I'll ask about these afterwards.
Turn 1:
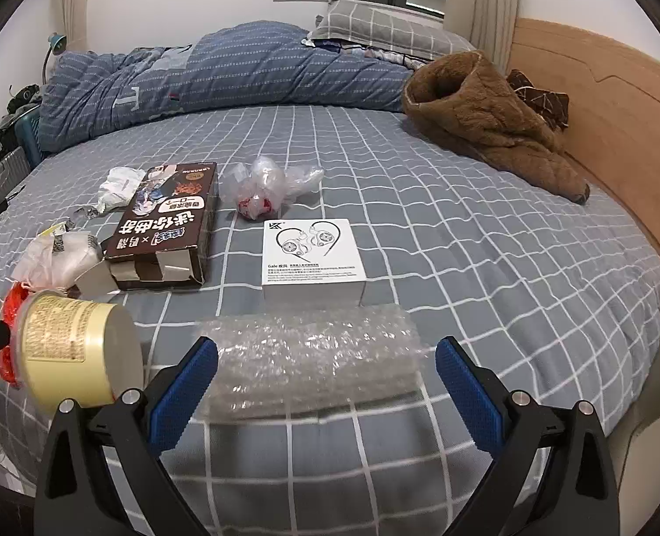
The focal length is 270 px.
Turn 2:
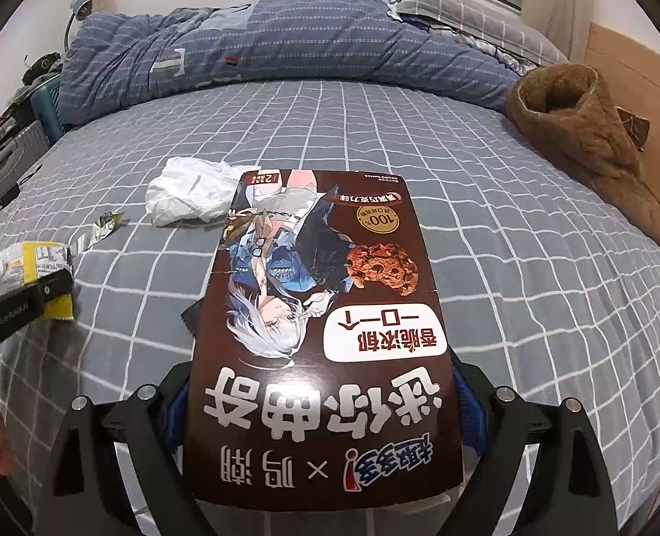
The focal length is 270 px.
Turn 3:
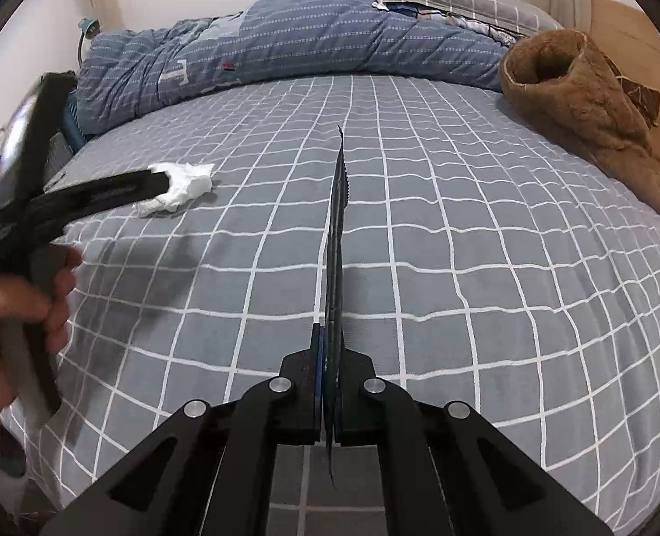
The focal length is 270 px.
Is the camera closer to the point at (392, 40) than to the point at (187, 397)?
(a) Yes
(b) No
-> b
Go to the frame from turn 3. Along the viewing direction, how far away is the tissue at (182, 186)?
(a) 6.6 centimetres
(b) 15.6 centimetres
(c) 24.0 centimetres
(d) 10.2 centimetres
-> c
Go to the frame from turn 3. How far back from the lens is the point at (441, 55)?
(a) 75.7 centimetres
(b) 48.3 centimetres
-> b
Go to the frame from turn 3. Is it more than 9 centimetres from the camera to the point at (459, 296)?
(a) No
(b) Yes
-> b
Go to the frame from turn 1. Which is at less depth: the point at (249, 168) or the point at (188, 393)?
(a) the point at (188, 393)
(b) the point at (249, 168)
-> a
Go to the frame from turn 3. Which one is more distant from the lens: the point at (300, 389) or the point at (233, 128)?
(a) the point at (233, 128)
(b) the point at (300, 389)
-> a
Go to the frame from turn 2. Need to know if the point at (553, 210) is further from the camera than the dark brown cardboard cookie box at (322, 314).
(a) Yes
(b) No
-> a
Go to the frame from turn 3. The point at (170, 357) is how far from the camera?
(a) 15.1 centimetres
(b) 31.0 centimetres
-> a
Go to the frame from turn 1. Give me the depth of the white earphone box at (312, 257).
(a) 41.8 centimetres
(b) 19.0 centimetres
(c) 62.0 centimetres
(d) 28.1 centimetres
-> b
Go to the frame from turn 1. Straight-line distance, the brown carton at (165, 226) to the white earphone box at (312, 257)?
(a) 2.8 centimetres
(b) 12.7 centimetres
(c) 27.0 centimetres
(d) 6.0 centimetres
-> b
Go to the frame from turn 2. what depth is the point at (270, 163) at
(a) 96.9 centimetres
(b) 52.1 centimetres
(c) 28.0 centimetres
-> c
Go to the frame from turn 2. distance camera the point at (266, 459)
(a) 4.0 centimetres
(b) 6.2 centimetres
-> b
